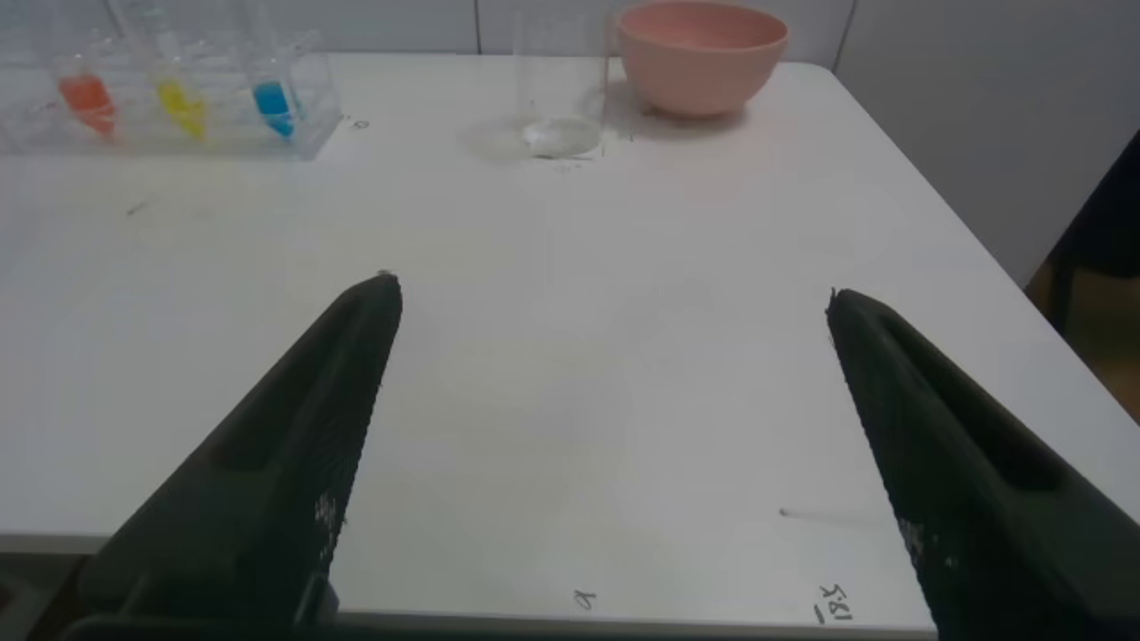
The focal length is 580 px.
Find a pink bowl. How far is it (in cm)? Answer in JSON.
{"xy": [690, 77], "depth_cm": 46.6}
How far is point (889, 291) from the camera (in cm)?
35.0
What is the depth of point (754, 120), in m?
0.53
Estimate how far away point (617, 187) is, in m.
0.43
